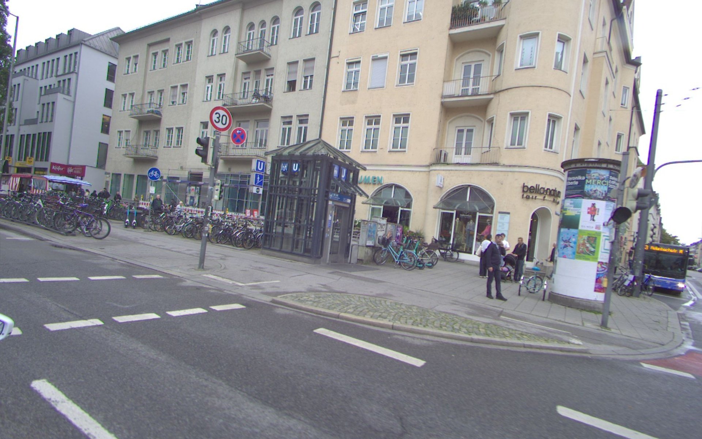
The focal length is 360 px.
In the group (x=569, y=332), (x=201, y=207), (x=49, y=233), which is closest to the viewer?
(x=569, y=332)

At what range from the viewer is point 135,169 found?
1467 inches

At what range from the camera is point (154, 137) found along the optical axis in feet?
120

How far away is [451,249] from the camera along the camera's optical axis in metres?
19.5

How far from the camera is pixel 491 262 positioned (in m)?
9.85

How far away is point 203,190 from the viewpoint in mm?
31308

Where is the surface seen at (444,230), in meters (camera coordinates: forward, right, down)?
(22.25, 5.67, 0.09)

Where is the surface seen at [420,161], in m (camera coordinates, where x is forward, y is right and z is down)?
(21.09, 3.96, -3.81)

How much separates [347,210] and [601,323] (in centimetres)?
824

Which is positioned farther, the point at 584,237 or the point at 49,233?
the point at 49,233

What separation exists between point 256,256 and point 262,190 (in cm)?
1035

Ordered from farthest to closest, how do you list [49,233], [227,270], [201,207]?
[201,207] → [49,233] → [227,270]

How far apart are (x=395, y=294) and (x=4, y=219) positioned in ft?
51.9

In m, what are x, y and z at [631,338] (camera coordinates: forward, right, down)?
(7.34, 5.67, 2.14)

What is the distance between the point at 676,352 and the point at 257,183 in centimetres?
1939

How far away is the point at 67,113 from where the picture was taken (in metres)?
44.7

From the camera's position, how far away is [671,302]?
16176mm

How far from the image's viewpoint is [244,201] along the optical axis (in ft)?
91.7

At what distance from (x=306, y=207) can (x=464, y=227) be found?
1282cm

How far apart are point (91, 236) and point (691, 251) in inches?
1150

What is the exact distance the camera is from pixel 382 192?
22.7m

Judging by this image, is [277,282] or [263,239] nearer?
[277,282]

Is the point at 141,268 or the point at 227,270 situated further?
the point at 227,270
